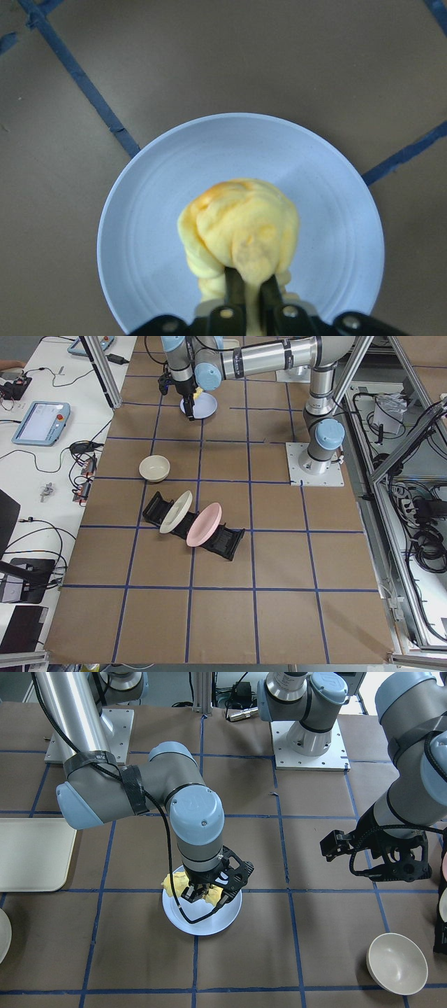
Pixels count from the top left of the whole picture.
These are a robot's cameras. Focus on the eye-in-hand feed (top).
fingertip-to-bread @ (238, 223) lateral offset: 0.5cm left
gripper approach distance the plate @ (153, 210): 8.6cm
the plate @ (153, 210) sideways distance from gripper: 6.5cm left
